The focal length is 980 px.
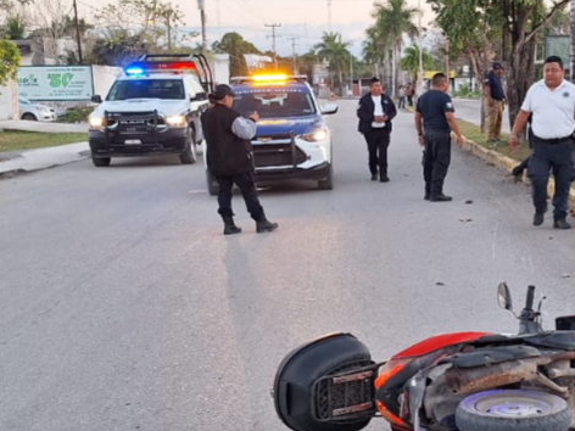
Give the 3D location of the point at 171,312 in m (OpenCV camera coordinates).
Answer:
(-0.80, 0.69, 7.20)

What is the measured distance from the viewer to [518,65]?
79.3 ft

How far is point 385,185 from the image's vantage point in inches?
610

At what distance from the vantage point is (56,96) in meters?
53.3

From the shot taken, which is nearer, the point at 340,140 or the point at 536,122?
the point at 536,122

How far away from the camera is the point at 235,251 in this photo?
32.2 feet

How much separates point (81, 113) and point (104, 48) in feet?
76.2

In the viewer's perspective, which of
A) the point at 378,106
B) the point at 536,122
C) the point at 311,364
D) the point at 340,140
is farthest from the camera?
the point at 340,140

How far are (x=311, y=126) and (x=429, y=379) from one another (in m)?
11.4

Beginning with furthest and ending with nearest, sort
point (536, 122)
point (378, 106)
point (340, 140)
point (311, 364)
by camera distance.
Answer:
point (340, 140) → point (378, 106) → point (536, 122) → point (311, 364)

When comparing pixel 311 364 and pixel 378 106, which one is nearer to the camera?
pixel 311 364

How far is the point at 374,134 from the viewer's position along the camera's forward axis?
53.0 ft

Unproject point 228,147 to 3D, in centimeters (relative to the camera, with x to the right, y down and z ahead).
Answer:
(-59, -71, 1062)

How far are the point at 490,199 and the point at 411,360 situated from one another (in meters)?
9.58

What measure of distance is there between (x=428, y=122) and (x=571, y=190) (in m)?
2.14

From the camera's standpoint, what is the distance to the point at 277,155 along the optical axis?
47.4 feet

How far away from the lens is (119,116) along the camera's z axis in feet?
69.5

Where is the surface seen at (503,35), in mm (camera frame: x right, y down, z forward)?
(5499, -4604, 24610)

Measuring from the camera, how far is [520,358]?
3.74 m

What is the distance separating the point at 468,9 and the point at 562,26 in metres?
19.9

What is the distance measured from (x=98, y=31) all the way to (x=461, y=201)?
67.1 metres

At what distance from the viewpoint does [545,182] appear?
33.3 ft
